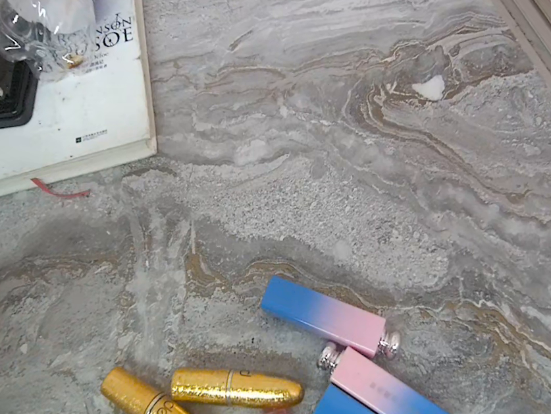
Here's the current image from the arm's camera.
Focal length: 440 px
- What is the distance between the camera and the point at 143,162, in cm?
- Around 33.2 cm.
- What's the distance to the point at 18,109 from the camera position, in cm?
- Around 33.4 cm.
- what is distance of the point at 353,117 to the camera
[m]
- Around 0.321 m.
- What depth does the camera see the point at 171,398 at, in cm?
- Around 25.7 cm.
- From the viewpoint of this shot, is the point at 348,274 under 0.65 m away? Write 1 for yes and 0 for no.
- 1
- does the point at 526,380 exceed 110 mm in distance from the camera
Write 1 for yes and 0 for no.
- 1
